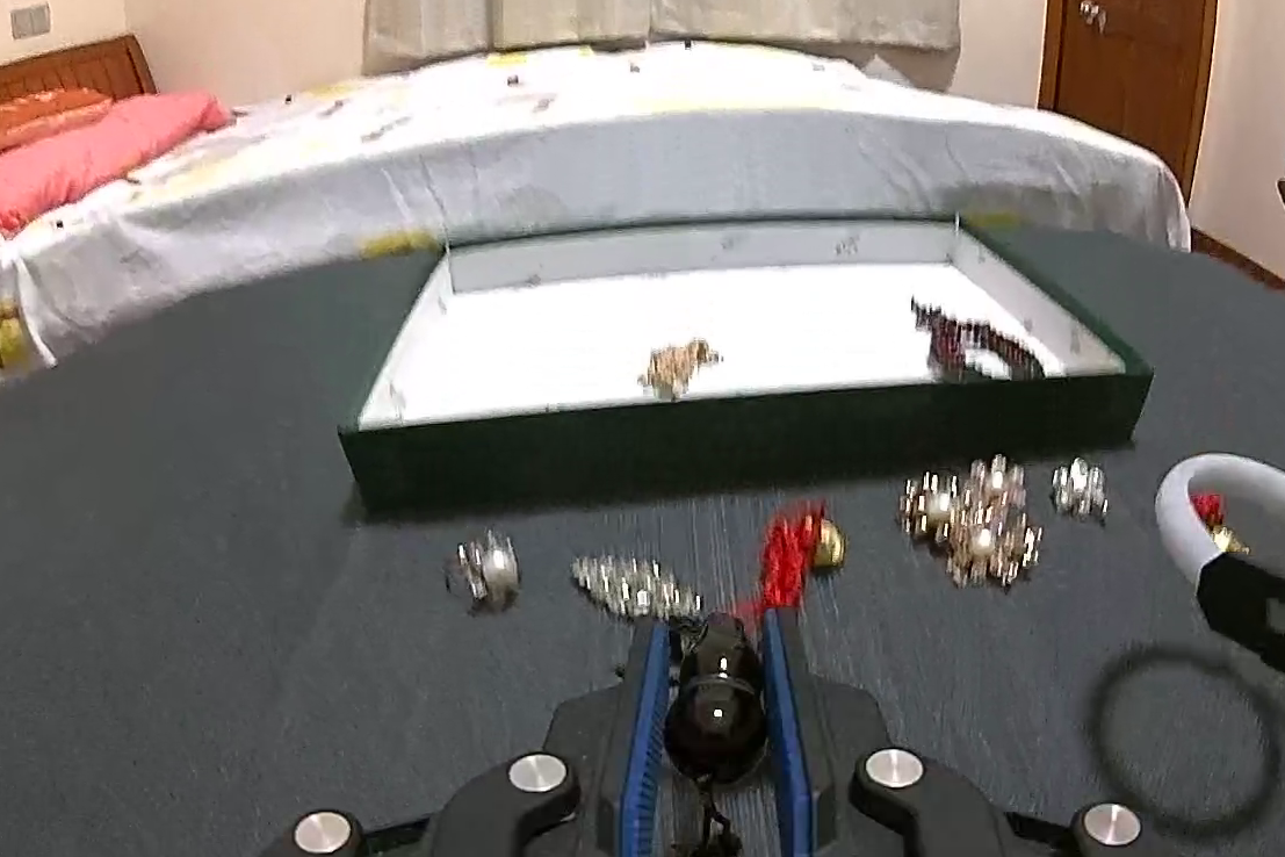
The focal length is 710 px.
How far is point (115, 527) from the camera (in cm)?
23.2
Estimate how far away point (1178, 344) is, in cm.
37.8
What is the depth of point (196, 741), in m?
0.156
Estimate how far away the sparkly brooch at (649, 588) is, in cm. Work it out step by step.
Actual size ≈ 3.6 cm
Opposite edges: (579, 585), (696, 591)
Size in pixels = √((696 − 579)² + (591 − 585)²) = 117 px
Depth = focal length × actual size ÷ size in pixels = 710 × 3.6 ÷ 117 = 21.8 cm
